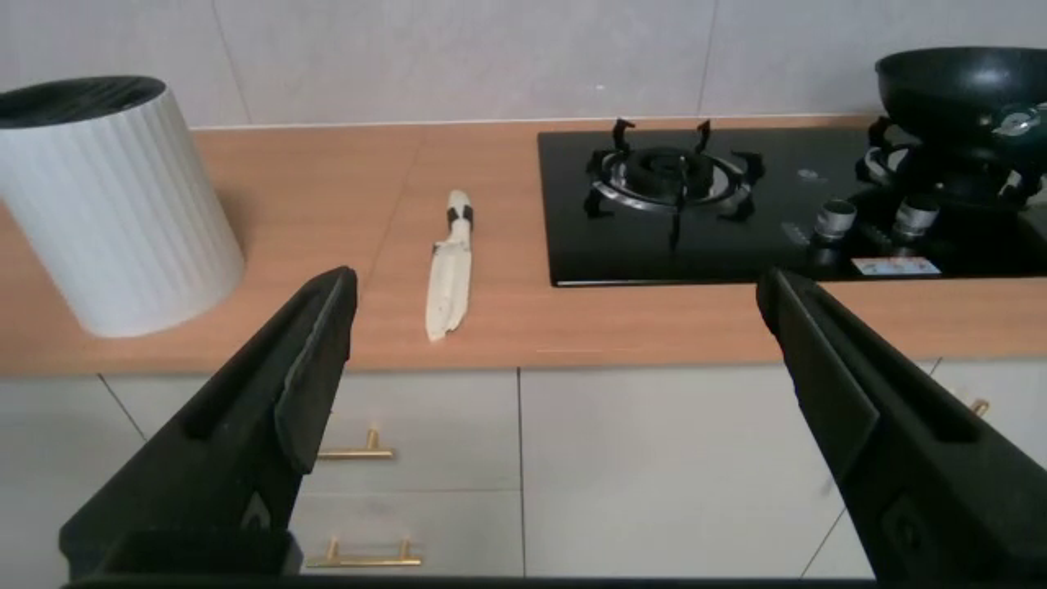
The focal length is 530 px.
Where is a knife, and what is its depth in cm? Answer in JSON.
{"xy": [449, 282], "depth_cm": 53.9}
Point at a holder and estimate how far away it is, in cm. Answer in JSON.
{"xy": [120, 206], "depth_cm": 43.4}
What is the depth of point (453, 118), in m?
0.943
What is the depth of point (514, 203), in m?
0.689
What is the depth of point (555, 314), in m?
0.513
